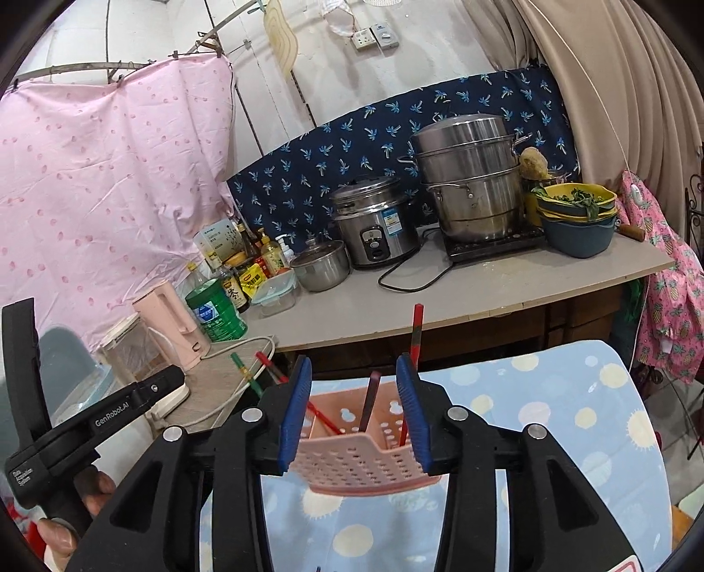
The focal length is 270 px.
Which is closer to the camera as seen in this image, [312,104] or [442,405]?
[442,405]

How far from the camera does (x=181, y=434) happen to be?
0.061m

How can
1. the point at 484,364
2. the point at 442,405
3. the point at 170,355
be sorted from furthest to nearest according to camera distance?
the point at 170,355
the point at 484,364
the point at 442,405

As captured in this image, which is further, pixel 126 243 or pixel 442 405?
pixel 126 243

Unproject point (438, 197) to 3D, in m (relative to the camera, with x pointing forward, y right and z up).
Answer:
(0.656, 0.220, 0.255)

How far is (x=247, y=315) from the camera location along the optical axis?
914mm

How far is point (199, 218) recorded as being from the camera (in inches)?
38.21

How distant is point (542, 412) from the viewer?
0.283 metres

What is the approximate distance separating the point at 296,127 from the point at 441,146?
741 mm

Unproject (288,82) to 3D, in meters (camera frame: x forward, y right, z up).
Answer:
(0.899, -0.286, 0.933)

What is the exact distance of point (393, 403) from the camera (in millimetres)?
285

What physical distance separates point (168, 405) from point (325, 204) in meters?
0.917

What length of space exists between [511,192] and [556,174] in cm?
26.4

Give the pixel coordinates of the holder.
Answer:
(352,458)

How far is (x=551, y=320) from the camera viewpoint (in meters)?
0.590

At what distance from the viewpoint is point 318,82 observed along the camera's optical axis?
0.884m

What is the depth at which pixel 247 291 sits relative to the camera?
958 millimetres

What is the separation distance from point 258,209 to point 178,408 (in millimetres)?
923
